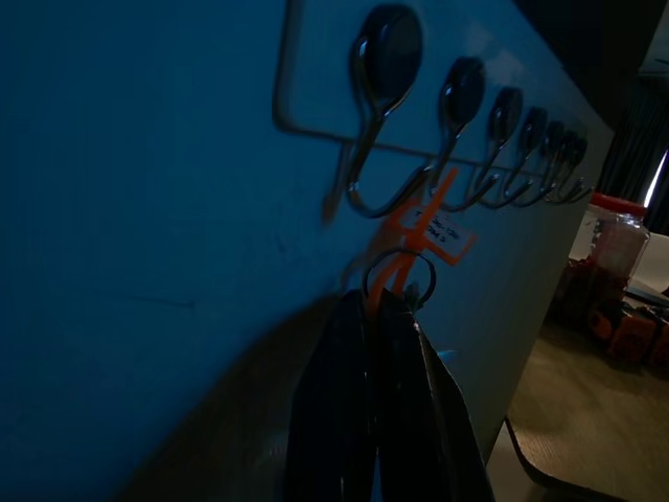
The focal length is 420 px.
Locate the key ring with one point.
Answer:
(399, 280)

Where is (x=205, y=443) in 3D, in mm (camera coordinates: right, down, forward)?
(-28, 41, 90)

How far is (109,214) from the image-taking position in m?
0.061

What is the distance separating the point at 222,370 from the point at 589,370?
2.365 ft

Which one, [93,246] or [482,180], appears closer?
[93,246]

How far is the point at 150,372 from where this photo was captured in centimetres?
7.5

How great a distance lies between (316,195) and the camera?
9.2 cm

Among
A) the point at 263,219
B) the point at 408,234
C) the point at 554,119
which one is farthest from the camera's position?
the point at 554,119

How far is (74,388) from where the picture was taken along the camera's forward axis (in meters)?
0.066

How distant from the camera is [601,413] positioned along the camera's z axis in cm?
52.8

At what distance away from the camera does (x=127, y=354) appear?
0.231 feet

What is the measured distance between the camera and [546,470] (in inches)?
15.91

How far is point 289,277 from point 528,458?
1.409 feet

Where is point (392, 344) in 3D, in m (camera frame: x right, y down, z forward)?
(0.011, 0.018, 0.082)

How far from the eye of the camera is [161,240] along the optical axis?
0.068m

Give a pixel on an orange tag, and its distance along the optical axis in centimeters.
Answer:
(421, 221), 11.9 centimeters

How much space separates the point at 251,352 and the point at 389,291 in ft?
0.140

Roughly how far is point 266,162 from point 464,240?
7.9 centimetres

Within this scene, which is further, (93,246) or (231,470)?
(231,470)
